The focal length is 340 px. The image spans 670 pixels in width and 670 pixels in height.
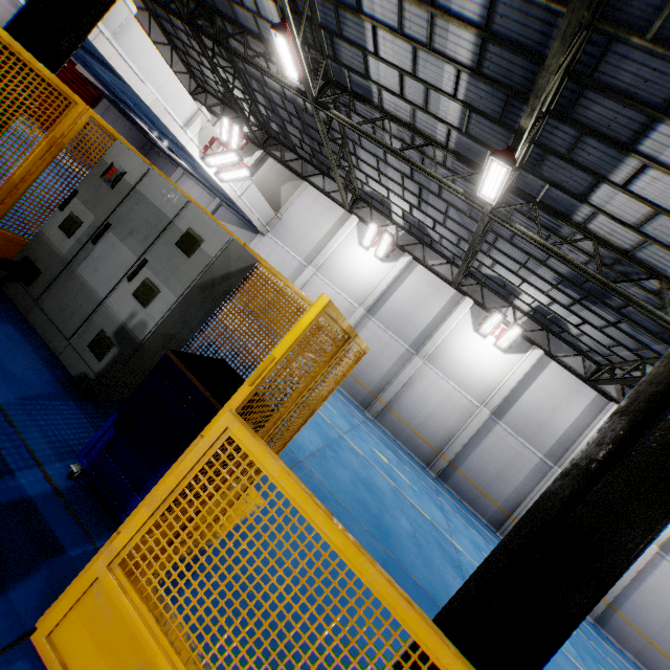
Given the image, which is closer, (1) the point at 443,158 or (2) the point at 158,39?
(1) the point at 443,158

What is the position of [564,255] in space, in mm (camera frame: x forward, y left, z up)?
(9664, -6629, 2280)

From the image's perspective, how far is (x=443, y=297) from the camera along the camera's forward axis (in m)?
17.7

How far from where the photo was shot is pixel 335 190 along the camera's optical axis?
66.1ft

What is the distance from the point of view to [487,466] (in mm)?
15914

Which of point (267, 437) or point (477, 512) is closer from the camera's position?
point (267, 437)

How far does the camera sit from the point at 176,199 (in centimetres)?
359

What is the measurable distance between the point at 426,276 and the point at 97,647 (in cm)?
1814

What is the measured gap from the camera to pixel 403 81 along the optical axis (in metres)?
10.0

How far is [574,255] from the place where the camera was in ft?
36.1

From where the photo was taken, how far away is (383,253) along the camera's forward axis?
18422 millimetres

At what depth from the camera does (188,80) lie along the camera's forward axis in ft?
75.8

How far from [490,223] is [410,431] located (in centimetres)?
1024

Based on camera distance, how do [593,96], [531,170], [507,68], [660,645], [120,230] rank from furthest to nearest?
[660,645] → [531,170] → [507,68] → [593,96] → [120,230]

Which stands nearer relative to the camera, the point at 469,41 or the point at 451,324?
the point at 469,41

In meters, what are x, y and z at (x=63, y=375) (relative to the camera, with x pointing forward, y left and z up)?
(3.41, 2.77, -0.41)

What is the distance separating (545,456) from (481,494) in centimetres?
345

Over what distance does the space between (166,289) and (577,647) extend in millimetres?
13351

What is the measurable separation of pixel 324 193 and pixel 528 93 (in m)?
13.9

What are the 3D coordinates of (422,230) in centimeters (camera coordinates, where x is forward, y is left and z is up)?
(1755, -458, 546)

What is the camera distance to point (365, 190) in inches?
723

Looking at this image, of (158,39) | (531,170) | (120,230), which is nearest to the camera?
(120,230)

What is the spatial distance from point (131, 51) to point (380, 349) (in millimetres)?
14843
